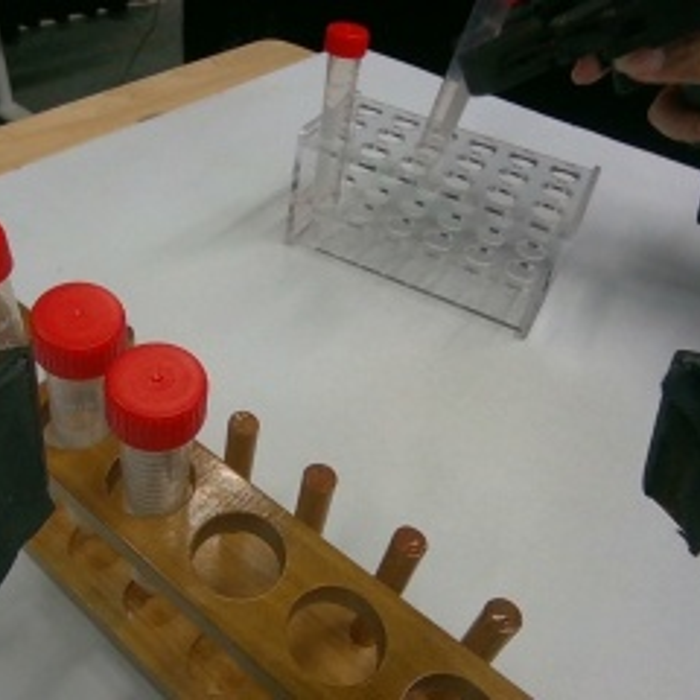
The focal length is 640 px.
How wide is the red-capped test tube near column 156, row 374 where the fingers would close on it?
1.8 centimetres
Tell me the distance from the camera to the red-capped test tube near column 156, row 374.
12.9 centimetres
